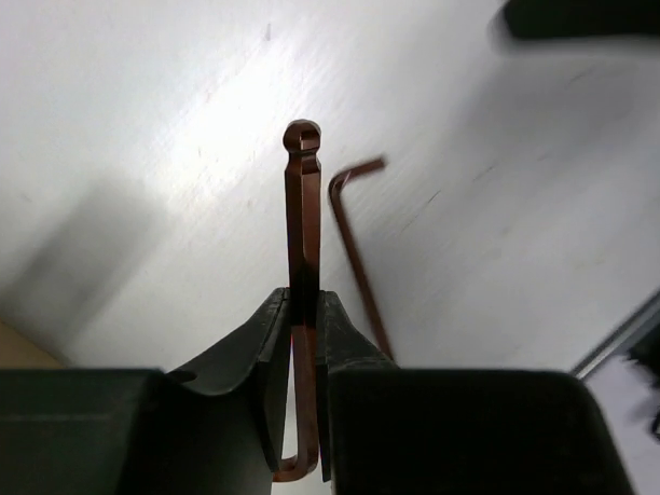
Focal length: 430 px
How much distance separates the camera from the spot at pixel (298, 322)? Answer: 13.3 cm
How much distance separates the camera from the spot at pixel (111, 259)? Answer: 26.7 cm
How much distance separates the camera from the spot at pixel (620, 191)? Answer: 27.6 cm
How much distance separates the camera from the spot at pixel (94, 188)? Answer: 25.9 cm
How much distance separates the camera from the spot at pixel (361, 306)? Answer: 28.0 cm
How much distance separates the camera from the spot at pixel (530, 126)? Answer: 26.6 cm
